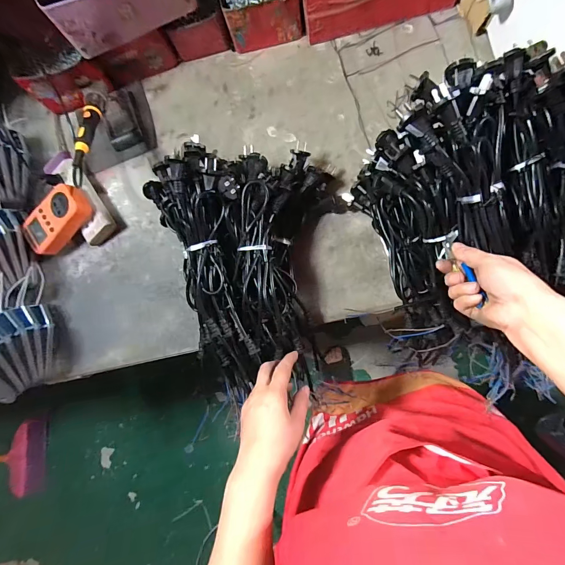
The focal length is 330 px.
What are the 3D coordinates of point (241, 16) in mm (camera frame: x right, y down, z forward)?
(-64, -435, 556)

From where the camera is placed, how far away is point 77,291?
2.065 feet

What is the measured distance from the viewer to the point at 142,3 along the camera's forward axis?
1.702 feet

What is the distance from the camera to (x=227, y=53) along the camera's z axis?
2.059 ft

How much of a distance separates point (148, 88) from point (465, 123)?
57.6cm

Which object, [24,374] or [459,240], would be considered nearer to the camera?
[459,240]

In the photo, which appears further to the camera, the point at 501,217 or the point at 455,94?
the point at 501,217

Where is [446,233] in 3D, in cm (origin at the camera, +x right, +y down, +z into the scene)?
(21.0, -6.1, 40.7)

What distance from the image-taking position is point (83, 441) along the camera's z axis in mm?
1408

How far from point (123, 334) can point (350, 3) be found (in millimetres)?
681

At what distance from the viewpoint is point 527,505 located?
200mm

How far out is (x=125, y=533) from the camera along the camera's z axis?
4.309ft

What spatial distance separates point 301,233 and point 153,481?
1320mm

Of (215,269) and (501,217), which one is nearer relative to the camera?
(501,217)

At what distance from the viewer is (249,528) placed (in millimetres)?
306

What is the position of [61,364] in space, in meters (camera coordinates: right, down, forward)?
(-0.400, 0.151, 0.615)

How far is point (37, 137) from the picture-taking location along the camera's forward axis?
681 mm

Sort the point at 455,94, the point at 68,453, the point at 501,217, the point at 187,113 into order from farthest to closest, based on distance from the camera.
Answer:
the point at 68,453 > the point at 187,113 > the point at 501,217 > the point at 455,94

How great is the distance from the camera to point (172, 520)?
1.308 m

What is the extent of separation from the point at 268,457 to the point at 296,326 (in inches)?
8.34

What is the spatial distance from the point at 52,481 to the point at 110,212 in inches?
52.72

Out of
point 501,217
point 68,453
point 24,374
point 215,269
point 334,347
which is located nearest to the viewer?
point 501,217

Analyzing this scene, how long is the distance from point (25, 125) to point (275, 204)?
551 millimetres
